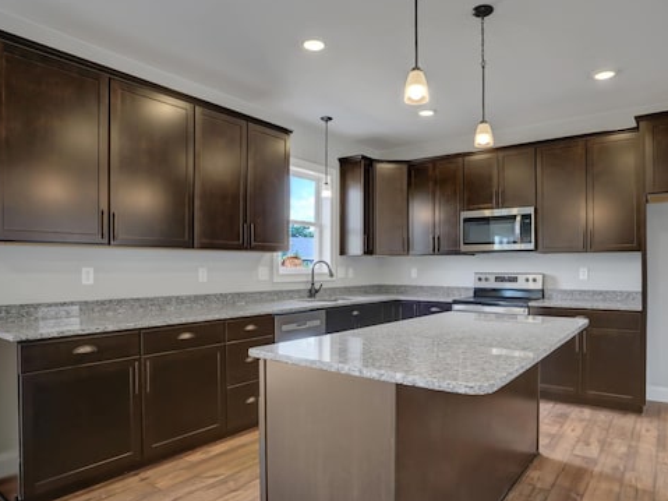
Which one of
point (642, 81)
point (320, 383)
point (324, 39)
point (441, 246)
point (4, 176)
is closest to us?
point (320, 383)

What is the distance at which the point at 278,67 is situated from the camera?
340 cm

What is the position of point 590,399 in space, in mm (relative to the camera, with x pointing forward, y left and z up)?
(3799, -2180, -1267)

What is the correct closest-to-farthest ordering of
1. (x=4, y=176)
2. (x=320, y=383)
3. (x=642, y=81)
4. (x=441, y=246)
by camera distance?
1. (x=320, y=383)
2. (x=4, y=176)
3. (x=642, y=81)
4. (x=441, y=246)

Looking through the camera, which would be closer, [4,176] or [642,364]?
[4,176]

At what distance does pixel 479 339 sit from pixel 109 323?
2.02 meters

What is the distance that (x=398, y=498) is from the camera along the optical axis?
4.79ft

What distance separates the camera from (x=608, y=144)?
3916mm

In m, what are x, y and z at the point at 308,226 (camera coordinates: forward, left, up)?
(4.93, 0.25, 0.24)

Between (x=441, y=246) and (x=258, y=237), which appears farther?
(x=441, y=246)

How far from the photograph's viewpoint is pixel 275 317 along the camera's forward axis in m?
3.51

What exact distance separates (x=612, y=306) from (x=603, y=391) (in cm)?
72

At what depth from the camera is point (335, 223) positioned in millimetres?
5138

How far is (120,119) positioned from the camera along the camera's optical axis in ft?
9.72

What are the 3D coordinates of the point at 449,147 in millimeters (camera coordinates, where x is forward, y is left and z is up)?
(5256, -1316, 1163)

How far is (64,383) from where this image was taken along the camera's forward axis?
2.43 metres

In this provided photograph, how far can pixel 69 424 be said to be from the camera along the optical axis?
245cm

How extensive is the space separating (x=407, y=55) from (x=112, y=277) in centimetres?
248

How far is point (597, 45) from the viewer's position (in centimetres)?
294

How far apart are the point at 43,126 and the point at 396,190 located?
337cm

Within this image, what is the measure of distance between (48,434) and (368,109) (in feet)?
11.1

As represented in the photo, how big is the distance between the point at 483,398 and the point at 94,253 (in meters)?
2.56
